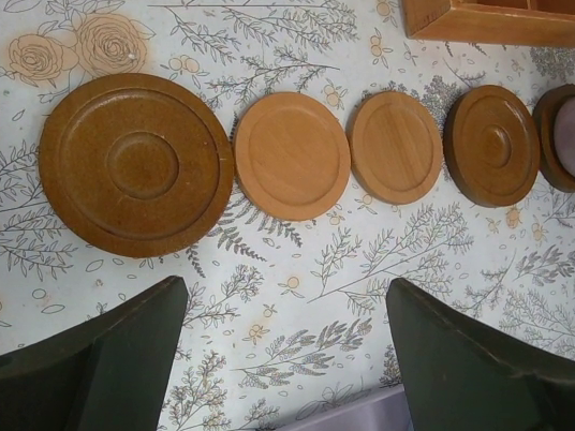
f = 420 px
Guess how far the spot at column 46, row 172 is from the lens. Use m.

0.227 meters.

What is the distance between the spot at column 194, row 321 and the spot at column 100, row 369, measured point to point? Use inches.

Roughly 7.3 inches.

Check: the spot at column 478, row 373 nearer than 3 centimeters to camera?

no

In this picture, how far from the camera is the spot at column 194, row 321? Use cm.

Around 26.3 centimeters.

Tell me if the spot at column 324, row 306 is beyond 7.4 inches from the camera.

yes

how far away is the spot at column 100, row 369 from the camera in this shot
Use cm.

Roughly 8.3 centimeters.

